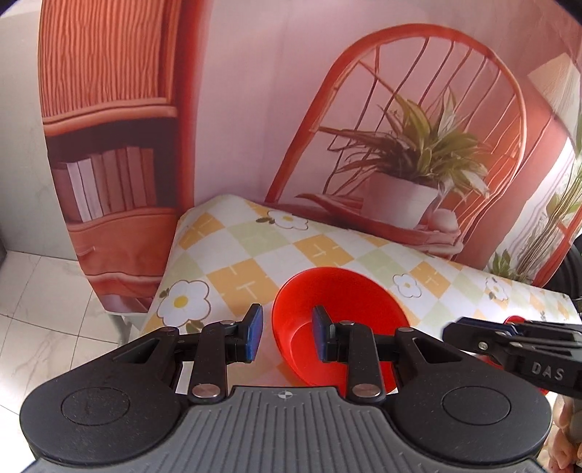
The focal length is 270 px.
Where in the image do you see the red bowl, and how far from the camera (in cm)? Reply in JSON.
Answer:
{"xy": [342, 305], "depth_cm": 22.8}

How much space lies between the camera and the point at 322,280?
22.0 cm

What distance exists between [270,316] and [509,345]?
7.78 inches

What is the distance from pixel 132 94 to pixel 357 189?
34.0 centimetres

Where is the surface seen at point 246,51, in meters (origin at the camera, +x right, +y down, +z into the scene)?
(-0.042, -0.204, 0.231)

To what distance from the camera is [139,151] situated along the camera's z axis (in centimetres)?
30.3

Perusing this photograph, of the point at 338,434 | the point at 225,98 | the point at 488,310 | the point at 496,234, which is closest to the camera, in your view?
the point at 338,434

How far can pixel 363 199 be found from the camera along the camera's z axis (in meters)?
0.42

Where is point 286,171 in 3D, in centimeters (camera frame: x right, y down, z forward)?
(0.2, -10.3, 36.9)

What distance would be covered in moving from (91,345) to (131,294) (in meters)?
0.35

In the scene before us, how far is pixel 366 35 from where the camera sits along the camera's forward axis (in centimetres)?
21.9

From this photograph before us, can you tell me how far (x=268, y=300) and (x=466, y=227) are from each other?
1.489 ft

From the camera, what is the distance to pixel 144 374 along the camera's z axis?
0.200 feet

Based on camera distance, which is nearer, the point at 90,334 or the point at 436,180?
the point at 436,180

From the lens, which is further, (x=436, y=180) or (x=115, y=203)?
(x=436, y=180)

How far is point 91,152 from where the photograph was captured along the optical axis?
0.887 feet

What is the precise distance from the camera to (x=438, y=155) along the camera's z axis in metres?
0.35

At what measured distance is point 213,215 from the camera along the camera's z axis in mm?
339
